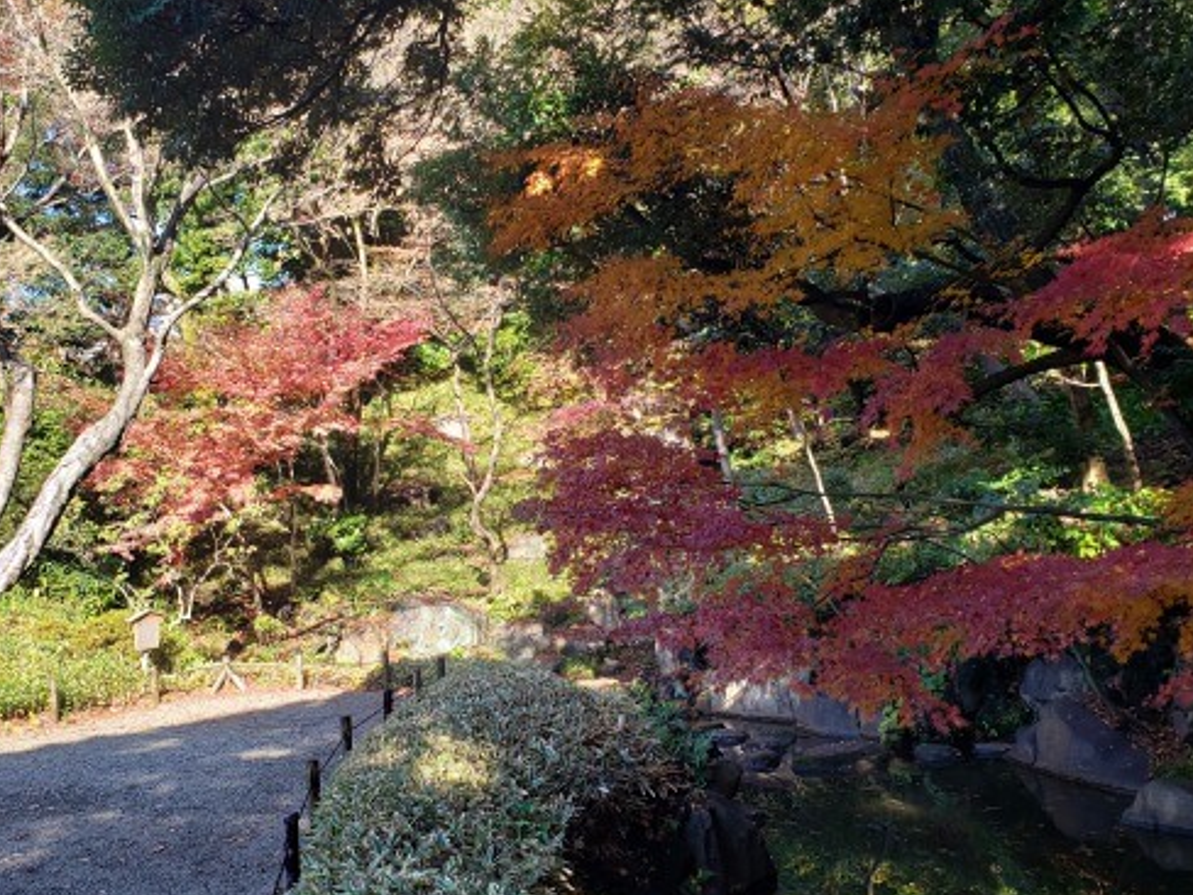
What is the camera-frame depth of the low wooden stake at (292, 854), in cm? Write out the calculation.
Opposite edges: (290, 812), (290, 887)
Real size across the view ~ 33.6 cm
Size in pixels = 887 - 812 = 75 px
Focal length ~ 1000 px
Distance = focal length * real size / size in pixels = 1000 * 33.6 / 75 = 448.0 cm
